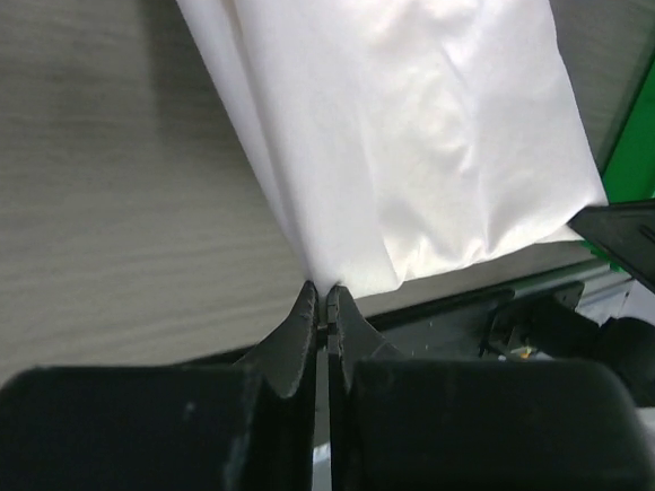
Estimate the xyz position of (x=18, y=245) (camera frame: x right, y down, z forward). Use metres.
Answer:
(-0.139, 0.000, 0.200)

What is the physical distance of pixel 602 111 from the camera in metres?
0.445

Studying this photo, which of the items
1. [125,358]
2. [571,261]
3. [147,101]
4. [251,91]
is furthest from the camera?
[571,261]

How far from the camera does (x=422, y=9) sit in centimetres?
22.9

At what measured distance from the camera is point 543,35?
0.264m

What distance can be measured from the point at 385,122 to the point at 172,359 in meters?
0.186

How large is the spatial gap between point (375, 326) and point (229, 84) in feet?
0.839

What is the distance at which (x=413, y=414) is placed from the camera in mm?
32

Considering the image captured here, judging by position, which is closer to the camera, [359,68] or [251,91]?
[251,91]

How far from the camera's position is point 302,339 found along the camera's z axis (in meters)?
0.095

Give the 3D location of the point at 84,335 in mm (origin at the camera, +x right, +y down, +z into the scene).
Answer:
(-127, 47, 234)

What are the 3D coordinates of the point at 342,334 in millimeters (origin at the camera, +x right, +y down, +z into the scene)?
(3, 20, 98)

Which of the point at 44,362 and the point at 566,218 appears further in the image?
the point at 566,218

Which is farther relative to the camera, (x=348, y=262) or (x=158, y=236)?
(x=158, y=236)

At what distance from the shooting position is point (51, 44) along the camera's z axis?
17.8cm

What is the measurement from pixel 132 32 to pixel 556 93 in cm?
23.6

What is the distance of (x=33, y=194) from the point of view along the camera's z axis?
19.5cm

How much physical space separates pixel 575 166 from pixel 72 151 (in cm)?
26.8

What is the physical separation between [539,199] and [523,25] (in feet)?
0.348

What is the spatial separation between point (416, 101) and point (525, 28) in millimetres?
96

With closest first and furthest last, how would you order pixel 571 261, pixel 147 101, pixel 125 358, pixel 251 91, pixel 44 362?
pixel 251 91, pixel 147 101, pixel 44 362, pixel 125 358, pixel 571 261

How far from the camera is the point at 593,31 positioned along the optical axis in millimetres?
382

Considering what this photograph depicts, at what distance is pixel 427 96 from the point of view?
0.235 metres
